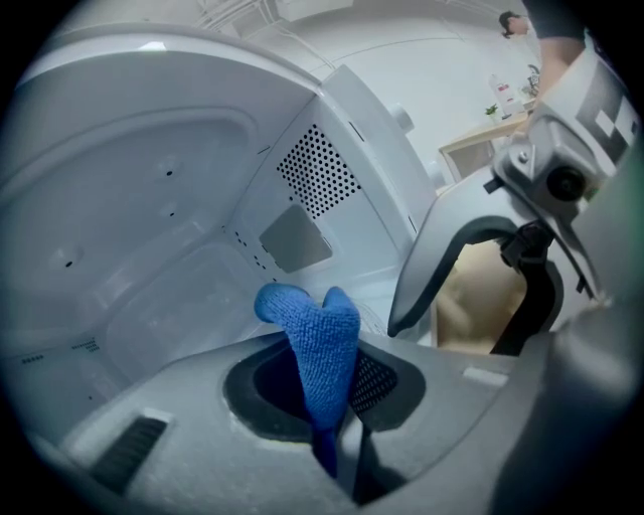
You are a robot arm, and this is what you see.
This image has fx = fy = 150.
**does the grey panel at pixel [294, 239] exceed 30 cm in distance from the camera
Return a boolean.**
false

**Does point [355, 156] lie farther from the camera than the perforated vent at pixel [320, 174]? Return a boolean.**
false

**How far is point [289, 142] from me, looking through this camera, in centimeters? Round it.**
12 cm

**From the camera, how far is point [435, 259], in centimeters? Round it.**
7 cm

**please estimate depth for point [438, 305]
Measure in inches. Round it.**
5 in

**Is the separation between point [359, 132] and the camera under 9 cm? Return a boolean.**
false

